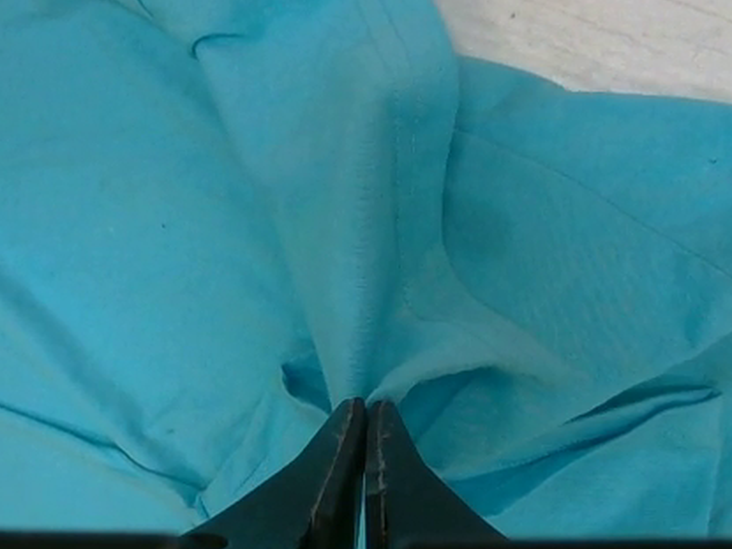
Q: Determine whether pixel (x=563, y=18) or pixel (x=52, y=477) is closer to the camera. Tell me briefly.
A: I'd say pixel (x=563, y=18).
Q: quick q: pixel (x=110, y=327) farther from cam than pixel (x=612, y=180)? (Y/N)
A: Y.
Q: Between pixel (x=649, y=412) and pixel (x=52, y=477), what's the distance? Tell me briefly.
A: 0.234 m or so.
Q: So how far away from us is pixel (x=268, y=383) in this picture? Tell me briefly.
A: About 0.254 m from the camera.
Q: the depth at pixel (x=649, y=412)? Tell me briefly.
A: Estimated at 0.218 m.
